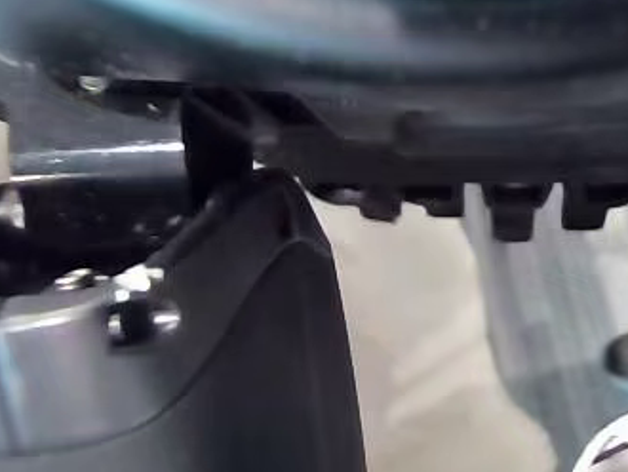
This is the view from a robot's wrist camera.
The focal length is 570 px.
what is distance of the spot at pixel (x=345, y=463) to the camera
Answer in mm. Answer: 74
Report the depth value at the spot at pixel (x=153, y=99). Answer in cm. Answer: 5.9
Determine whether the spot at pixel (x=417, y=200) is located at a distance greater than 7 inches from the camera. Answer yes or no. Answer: No
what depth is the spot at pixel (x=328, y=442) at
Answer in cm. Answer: 7.0
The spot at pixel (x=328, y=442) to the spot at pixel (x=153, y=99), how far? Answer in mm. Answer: 43
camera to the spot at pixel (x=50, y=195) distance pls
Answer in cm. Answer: 6.1
